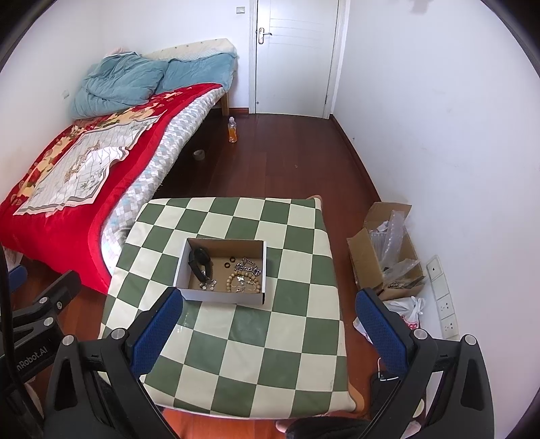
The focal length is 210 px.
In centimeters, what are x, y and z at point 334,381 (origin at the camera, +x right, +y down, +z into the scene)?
(13.4, 30.8, 32.5)

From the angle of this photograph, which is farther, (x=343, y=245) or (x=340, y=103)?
(x=340, y=103)

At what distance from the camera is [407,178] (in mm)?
905

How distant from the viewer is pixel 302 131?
1.912 metres

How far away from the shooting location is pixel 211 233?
54.4cm

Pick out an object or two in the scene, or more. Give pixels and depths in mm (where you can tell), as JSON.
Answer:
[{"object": "metal chain", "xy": [249, 265]}, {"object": "black watch", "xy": [200, 261], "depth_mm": 469}, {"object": "open cardboard box", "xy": [223, 294], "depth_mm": 380}, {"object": "bead bracelet", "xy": [244, 282]}, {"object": "checkered table", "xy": [236, 338], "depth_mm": 383}]

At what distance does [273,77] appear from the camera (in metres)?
1.801

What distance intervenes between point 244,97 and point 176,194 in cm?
149.9

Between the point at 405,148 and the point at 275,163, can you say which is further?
the point at 275,163

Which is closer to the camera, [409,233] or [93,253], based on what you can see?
[93,253]

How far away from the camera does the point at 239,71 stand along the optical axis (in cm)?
173.9

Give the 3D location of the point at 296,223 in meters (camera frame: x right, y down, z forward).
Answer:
(0.078, -0.017, 0.575)

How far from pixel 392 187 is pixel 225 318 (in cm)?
114.8

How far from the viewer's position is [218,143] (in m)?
1.702

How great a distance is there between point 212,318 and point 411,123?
47.75 inches

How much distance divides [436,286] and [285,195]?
1.003 meters

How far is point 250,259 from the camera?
498mm

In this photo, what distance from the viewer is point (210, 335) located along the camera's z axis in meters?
0.382
